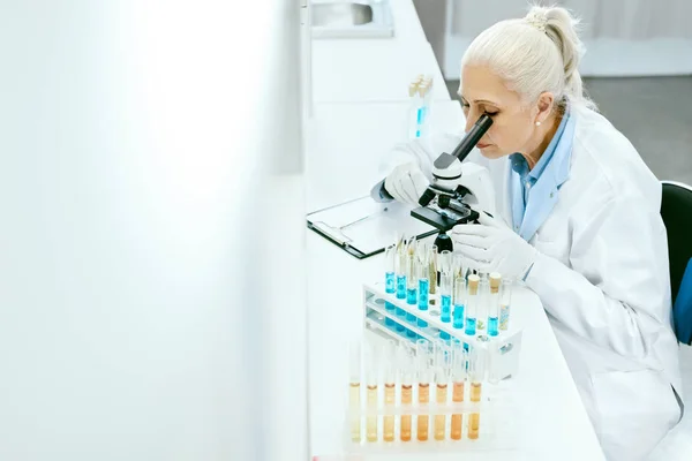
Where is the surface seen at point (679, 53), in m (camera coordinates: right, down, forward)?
(2.64, -1.40, 6.06)

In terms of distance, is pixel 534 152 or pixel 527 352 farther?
pixel 534 152

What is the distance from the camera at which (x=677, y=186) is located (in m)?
2.13

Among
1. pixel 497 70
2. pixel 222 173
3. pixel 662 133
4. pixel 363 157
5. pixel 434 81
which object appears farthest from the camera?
pixel 662 133

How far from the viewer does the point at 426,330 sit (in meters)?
1.66

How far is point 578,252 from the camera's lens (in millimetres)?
1967

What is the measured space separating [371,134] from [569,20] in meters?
0.98

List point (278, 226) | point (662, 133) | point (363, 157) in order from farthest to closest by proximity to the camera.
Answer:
1. point (662, 133)
2. point (363, 157)
3. point (278, 226)

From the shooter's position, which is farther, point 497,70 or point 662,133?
point 662,133

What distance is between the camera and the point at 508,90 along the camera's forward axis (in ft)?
6.61

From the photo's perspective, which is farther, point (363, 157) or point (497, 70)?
point (363, 157)

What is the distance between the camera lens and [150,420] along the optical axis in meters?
0.23

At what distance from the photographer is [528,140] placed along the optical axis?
6.89ft

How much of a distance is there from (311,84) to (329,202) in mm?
831

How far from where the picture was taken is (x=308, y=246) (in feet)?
7.18

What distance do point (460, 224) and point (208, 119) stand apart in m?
1.64

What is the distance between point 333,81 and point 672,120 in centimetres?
313

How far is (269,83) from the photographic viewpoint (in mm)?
989

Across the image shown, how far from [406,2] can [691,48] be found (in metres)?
2.92

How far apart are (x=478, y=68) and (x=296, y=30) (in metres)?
0.49

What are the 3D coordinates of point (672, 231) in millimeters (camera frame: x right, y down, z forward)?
(893, 2, 2098)

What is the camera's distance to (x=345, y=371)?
167cm

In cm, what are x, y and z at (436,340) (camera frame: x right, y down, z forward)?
(19, 23, 163)
